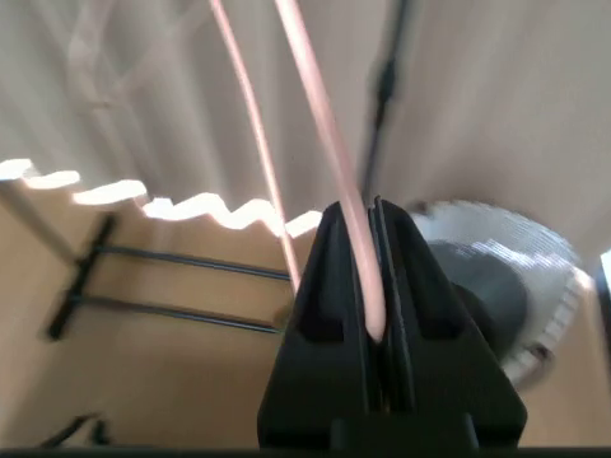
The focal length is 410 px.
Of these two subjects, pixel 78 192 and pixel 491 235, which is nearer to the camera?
pixel 491 235

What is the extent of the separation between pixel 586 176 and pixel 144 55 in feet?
3.22

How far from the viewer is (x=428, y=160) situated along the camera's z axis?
39.63 inches

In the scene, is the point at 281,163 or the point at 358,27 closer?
the point at 358,27

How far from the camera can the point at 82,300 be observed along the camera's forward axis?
1.11 m

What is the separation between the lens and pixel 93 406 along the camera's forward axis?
1.00 m

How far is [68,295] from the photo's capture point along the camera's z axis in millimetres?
1120

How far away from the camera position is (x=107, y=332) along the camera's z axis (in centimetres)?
107.8

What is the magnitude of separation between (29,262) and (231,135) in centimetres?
67.0

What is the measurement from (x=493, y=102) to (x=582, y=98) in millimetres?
162

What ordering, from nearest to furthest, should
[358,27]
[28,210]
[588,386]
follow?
[358,27]
[588,386]
[28,210]

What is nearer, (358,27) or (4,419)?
(358,27)

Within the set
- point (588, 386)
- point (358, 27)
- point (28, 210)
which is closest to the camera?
point (358, 27)

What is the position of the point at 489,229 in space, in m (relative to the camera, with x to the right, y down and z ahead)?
(0.380, 0.002, 0.834)

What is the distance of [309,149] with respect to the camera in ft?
3.33

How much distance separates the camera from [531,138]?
2.879 ft

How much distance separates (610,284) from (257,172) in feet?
3.26

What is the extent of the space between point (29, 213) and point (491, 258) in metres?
1.24

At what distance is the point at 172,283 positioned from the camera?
113.6 centimetres

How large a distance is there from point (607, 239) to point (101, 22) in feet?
4.17

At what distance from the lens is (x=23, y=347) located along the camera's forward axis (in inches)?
41.98

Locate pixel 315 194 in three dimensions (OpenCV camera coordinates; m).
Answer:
(0.029, -0.096, 1.162)

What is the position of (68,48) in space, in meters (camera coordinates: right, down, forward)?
(-0.462, -0.352, 0.842)
